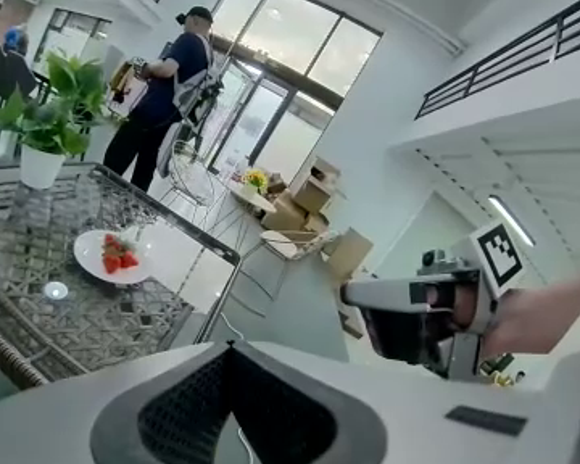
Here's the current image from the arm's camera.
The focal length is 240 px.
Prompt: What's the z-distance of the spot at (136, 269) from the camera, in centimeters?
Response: about 37.8 cm

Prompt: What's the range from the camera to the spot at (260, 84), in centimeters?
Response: about 461.1 cm

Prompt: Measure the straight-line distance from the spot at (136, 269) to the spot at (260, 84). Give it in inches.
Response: about 208.0 in

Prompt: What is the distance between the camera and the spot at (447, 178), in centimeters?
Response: about 482.2 cm

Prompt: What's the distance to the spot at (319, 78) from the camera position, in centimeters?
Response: about 457.5 cm

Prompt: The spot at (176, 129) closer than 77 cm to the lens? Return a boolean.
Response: false

